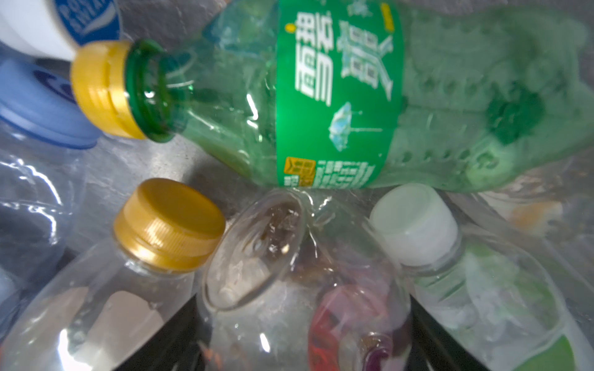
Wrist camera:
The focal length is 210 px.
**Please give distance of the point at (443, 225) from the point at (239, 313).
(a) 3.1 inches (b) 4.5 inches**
(a) 3.1 inches

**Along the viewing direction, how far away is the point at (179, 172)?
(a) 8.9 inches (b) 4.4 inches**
(b) 4.4 inches

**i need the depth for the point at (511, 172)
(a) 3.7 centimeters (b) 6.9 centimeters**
(b) 6.9 centimeters

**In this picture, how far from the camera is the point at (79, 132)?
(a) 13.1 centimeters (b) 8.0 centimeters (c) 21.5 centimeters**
(b) 8.0 centimeters

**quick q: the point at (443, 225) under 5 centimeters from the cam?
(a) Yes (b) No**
(b) No

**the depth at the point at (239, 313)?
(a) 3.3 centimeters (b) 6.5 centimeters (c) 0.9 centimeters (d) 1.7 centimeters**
(b) 6.5 centimeters

